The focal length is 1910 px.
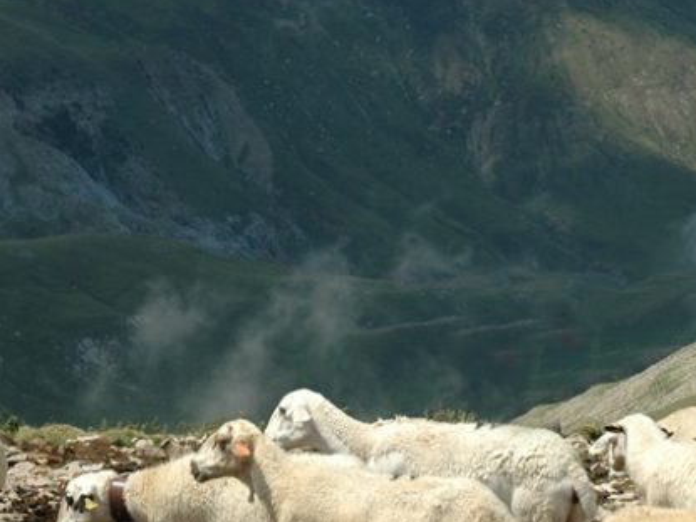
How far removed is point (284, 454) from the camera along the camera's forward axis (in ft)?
62.6

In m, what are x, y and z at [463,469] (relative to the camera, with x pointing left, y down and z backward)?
(-1.22, 2.20, -20.18)

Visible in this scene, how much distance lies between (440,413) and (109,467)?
925cm

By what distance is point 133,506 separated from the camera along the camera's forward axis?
20498 mm

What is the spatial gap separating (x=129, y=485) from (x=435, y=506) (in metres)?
5.04

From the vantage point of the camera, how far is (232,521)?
1948cm

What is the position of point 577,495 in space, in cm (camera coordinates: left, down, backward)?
(-236, 242, -1953)

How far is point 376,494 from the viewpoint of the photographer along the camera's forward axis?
684 inches

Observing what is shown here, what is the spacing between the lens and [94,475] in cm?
2180

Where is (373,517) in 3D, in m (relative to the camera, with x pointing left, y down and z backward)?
(-0.23, 2.30, -17.15)

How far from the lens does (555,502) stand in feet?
64.2

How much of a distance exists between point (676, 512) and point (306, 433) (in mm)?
6954

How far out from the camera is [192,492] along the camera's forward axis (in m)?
19.9

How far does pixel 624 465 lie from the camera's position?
24.0 metres

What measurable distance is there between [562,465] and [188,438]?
11955 mm

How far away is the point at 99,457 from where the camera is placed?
28.9m

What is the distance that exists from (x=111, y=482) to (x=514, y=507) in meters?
4.60
